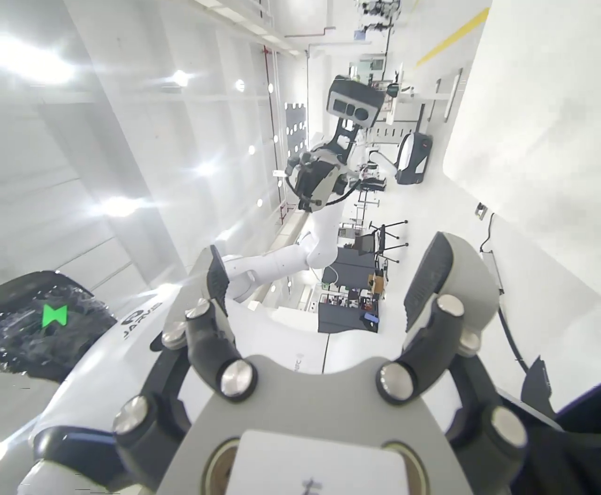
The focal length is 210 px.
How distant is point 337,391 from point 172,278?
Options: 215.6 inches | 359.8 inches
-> 215.6 inches
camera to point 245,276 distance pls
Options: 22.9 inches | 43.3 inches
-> 22.9 inches
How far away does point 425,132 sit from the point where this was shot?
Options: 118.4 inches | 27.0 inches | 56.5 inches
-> 118.4 inches
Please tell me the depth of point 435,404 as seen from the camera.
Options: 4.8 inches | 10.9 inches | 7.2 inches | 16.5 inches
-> 10.9 inches
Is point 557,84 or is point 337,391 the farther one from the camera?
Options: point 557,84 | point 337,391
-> point 557,84
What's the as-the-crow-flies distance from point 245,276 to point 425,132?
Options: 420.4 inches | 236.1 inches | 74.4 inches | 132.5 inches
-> 132.5 inches
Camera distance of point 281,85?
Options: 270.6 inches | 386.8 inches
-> 270.6 inches
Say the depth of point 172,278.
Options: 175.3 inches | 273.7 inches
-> 175.3 inches
